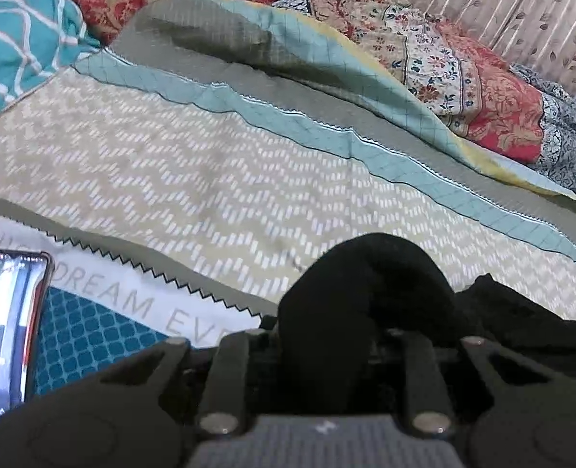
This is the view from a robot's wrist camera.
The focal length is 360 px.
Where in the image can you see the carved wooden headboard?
I don't see any carved wooden headboard in this image.
Find a bed. Give the pixel, then the depth in centimetres.
[171, 171], 34 cm
